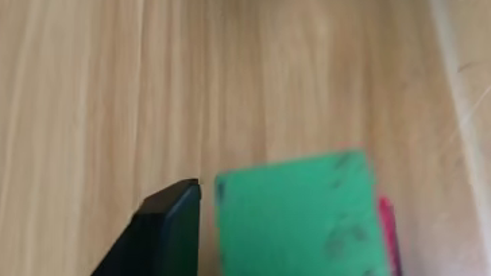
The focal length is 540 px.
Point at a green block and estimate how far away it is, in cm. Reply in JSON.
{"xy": [306, 271], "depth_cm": 13.6}
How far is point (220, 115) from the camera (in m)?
0.234
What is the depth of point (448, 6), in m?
0.243
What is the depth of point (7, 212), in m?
0.225
